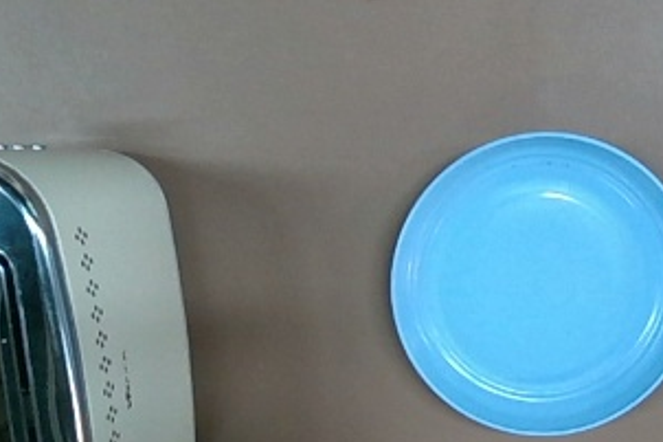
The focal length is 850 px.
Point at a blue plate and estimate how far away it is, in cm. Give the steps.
Pixel: (545, 267)
Edges: (544, 133), (544, 434)
Span in the image = 434 − 133 = 301 px
True span ≈ 20.0 cm
Depth = focal length × true span ÷ span in the image = 850 × 20.0 ÷ 301 = 56.5 cm
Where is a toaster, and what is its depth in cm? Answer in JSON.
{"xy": [18, 262], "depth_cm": 39.2}
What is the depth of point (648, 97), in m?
0.556
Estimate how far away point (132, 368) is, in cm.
46.6
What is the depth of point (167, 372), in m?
0.519
